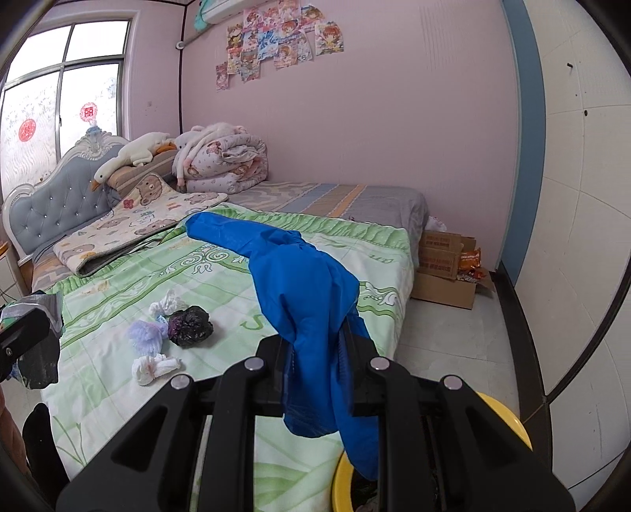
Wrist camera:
* **the green bed sheet at (220, 276) vs the surface at (275, 132) nearer:** The green bed sheet at (220, 276).
* **distance from camera to the blue glove at (299, 284):** 9.8 centimetres.
* **closest to lens, the surface at (320, 223) or the surface at (309, 49):** The surface at (320, 223).
* **excess range of the surface at (488, 321) relative to the surface at (140, 364):** 82.6 centimetres.
* **depth to the surface at (308, 294):** 9.7 centimetres.
* **sensor-to-surface at (291, 51) distance:** 132.1 centimetres.
